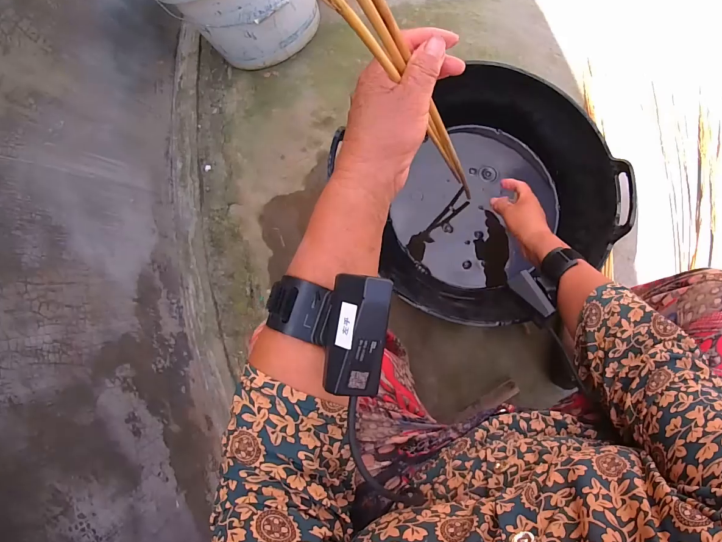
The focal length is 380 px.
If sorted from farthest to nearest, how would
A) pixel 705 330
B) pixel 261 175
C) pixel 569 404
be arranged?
pixel 261 175
pixel 569 404
pixel 705 330

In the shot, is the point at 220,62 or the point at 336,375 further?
the point at 220,62

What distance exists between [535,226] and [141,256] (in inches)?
26.35

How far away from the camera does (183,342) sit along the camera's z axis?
708mm

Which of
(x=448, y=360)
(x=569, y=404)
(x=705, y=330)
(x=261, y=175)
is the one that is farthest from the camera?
(x=261, y=175)

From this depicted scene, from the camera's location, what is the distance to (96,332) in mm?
479

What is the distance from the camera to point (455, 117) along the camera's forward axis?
697 mm

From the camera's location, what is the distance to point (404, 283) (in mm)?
592

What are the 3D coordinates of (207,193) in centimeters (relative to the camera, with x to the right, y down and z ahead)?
(-35.3, -18.0, 79.6)

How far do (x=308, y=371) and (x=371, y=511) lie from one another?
0.18m

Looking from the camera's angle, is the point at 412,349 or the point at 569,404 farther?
the point at 412,349

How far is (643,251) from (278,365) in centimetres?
77.6

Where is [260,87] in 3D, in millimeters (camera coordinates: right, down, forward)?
(-254, -445, 813)

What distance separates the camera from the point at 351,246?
0.771 ft

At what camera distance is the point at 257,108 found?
0.81m

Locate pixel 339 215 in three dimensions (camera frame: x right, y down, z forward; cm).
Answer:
(-1.4, -3.5, 23.1)

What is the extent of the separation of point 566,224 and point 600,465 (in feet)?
1.71

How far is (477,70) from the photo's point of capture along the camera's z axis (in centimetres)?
57.9

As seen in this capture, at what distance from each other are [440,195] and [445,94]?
2.719 ft

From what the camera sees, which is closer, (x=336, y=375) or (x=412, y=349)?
(x=336, y=375)

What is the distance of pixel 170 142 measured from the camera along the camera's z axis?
77.2 cm

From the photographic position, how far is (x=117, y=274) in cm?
55.9

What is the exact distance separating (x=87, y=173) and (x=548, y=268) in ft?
2.37
